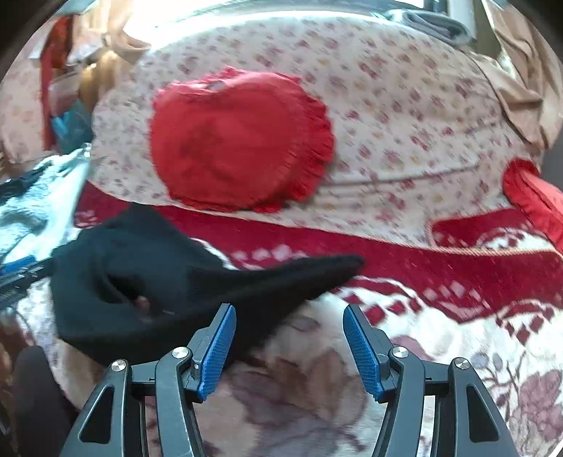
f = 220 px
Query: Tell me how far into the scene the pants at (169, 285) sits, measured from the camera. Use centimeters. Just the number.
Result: 20.9
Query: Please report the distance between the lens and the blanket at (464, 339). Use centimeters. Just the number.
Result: 17.3
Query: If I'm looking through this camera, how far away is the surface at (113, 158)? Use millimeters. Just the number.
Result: 583
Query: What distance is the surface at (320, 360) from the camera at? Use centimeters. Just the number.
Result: 18.2
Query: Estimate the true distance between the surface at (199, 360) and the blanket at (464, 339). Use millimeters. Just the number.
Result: 283
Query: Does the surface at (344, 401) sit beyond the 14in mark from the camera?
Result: No.
